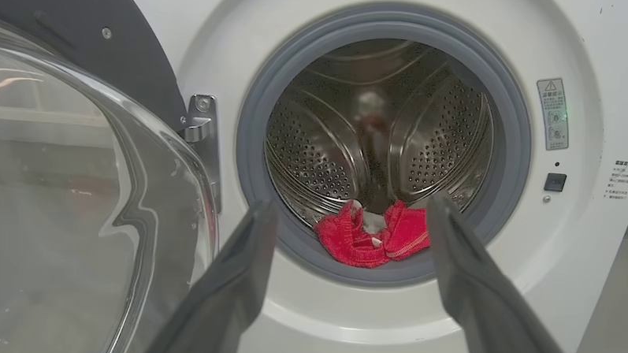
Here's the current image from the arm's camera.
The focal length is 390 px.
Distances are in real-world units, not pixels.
Query: How long would a straight line from the spot at pixel (95, 280) to the spot at pixel (449, 139) be?
Result: about 595mm
Query: I'm trying to figure out if the spot at pixel (104, 38) or the spot at pixel (449, 139) is closer to the camera. Which?
Result: the spot at pixel (104, 38)
Query: Estimate the camera's range to the spot at pixel (102, 97).
Result: about 227mm
Query: Estimate the camera's range to the spot at pixel (621, 139).
Result: about 368mm
